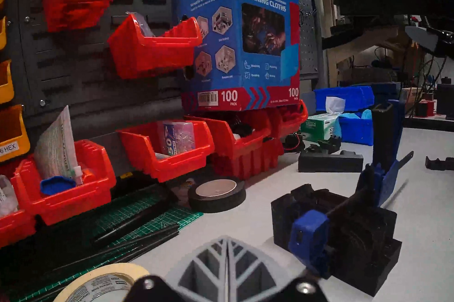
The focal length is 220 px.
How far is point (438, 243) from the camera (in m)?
0.224
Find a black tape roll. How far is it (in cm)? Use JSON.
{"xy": [221, 194], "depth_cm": 39.6}
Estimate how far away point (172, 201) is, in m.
0.439
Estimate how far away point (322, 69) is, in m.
0.851
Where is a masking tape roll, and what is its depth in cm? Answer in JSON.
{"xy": [119, 276], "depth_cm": 23.7}
